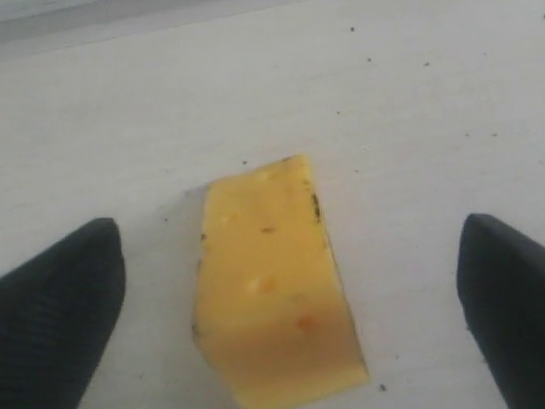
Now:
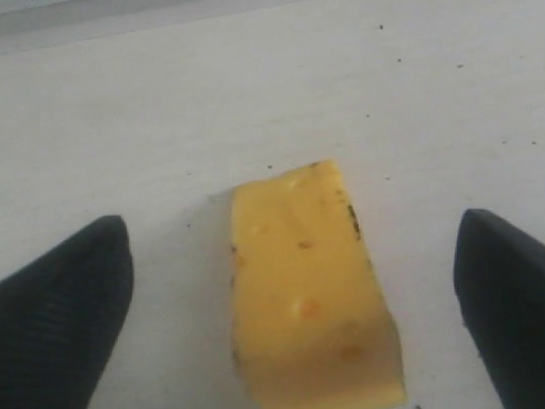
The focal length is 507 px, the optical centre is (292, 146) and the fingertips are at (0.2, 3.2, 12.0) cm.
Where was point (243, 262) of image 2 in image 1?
[210, 247]
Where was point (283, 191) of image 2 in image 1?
[254, 183]
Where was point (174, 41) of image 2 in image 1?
[156, 47]
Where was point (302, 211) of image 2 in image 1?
[269, 201]
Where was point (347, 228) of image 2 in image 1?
[309, 213]
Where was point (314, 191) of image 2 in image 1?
[283, 182]
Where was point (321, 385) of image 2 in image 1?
[279, 360]
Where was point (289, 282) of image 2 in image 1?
[250, 263]
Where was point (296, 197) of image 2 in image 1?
[265, 188]
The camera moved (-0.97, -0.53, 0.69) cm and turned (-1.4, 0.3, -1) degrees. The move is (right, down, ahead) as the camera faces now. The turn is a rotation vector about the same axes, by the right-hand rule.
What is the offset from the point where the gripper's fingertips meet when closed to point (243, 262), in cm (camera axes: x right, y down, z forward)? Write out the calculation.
Match in image 1: (210, 247)
Lens distortion: small
Without the rotation = (210, 247) rotated by (1.4, -0.3, 1) degrees = (206, 233)
Disparity in x = 206 − 243 = -37 px
Pixels from centre = 206 − 292 = -86 px
Depth = (focal length × move right − pixels from centre × move ahead) / disparity = (507 × (-0.97) − (-86) × 0.69) / (-37) = (-491.79 − (-59.34)) / (-37) = -432.45 / (-37) = 11.7 cm
Right of the camera = (x − centre x) × depth / focal length = (243 − 292) × 11.7 / 507 = -1.1 cm
Down from the camera = (y − centre y) × depth / focal length = (262 − 146) × 11.7 / 507 = 2.7 cm
Offset = (right, down, depth) − fingertips = (-1.1, 2.7, 11.7) − (0.2, 3.2, 12.0) = (-1.3, -0.5, -0.3) cm
Would closing now pinch that exact spot? yes
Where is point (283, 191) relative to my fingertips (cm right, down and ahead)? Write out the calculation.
Match in image 1: (254, 183)
Lens distortion: small
Without the rotation = (254, 183) rotated by (1.4, -0.3, 1) degrees = (251, 170)
Disparity in x = 251 − 283 = -32 px
Pixels from centre = 251 − 292 = -41 px
Depth = (focal length × move right − pixels from centre × move ahead) / disparity = (507 × (-0.97) − (-41) × 0.69) / (-32) = (-491.79 − (-28.29)) / (-32) = -463.5 / (-32) = 14.5 cm
Right of the camera = (x − centre x) × depth / focal length = (283 − 292) × 14.5 / 507 = -0.3 cm
Down from the camera = (y − centre y) × depth / focal length = (191 − 146) × 14.5 / 507 = 1.3 cm
Offset = (right, down, depth) − fingertips = (-0.3, 1.3, 14.5) − (0.2, 3.2, 12.0) = (-0.5, -1.9, 2.5) cm
Would closing now pinch that exact spot? no
